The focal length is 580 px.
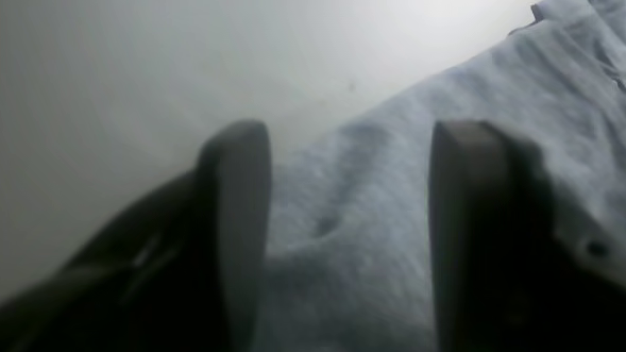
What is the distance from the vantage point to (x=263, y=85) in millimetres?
258

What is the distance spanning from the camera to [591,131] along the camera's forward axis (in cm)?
26.2

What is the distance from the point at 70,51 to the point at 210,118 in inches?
2.34

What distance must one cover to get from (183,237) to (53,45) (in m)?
0.182

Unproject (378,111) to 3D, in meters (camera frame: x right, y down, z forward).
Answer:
(0.030, -0.028, 0.253)

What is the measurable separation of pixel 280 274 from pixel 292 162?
1.90 inches

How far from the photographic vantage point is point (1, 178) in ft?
0.713

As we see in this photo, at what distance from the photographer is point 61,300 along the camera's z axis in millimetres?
72

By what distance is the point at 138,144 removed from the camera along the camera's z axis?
0.770ft

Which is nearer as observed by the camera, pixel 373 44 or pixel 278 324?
pixel 278 324

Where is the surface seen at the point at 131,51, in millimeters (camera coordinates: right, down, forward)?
(-74, -51, 247)

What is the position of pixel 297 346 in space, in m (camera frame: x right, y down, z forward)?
(-0.005, 0.059, 0.201)

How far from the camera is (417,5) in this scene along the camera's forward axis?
0.298 m

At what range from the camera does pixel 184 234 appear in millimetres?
88

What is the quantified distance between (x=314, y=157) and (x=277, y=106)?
0.123 ft

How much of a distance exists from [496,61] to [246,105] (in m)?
0.124

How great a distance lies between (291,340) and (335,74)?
12.6cm

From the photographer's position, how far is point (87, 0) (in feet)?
0.816

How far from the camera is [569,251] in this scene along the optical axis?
7.7 centimetres

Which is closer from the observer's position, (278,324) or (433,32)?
(278,324)
